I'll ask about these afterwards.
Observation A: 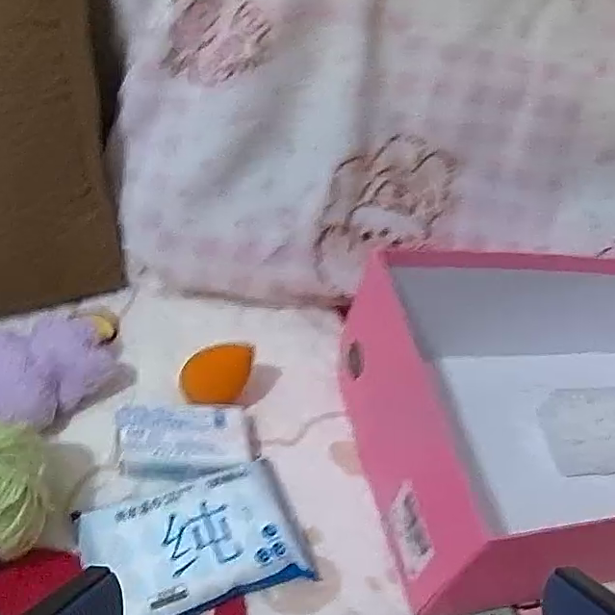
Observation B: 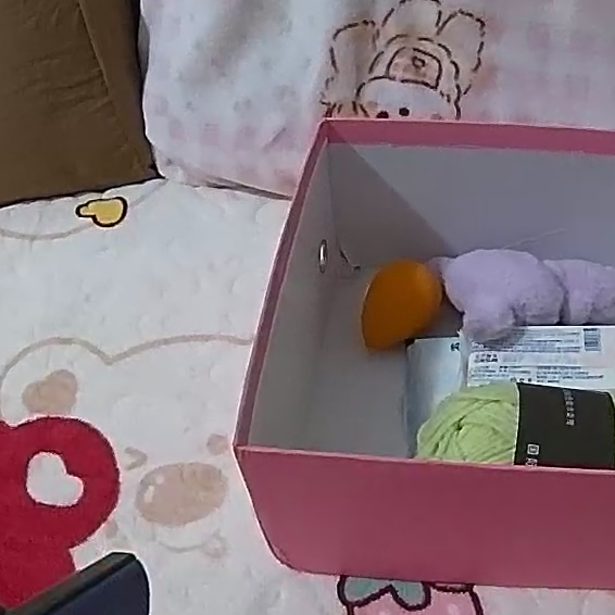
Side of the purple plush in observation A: left.
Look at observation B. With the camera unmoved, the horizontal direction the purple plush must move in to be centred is left.
